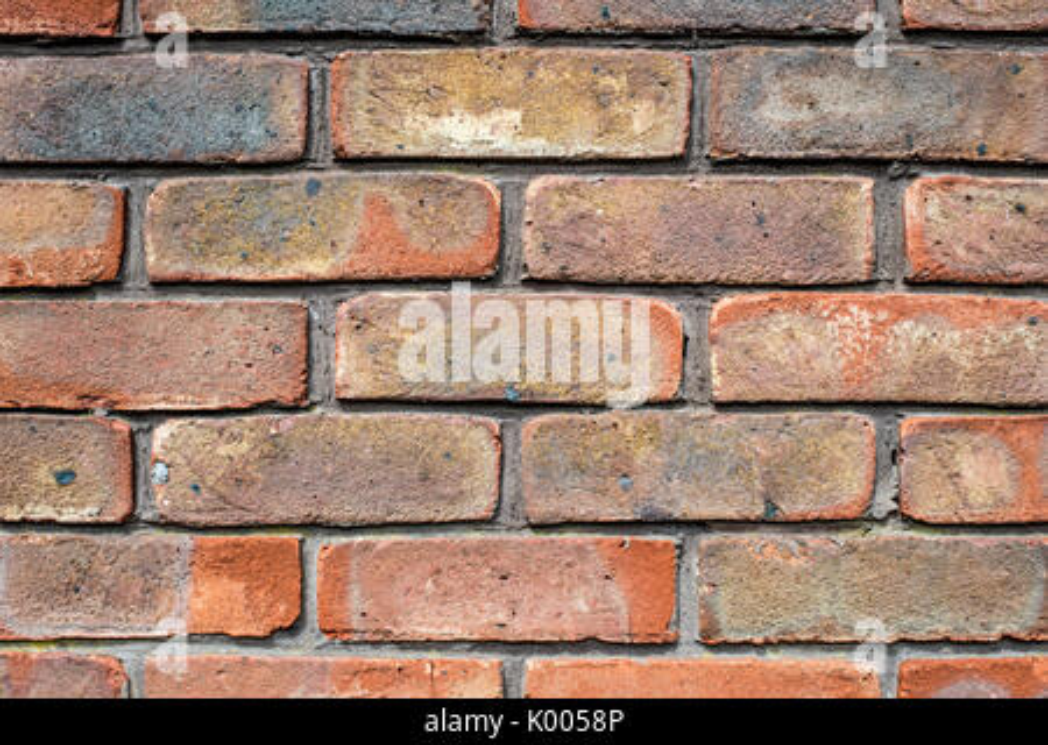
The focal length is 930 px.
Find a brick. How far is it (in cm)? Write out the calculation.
Location: (511, 105)
Endpoints: (334, 105), (688, 105)
Apparent span = 688 − 334 = 354 px
Actual span ≈ 21.5 cm
Depth = focal length × actual span ÷ apparent span = 930 × 21.5 ÷ 354 = 56.5 cm
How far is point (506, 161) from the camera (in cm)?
56.7
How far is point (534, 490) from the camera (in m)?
0.569
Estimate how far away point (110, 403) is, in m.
0.566
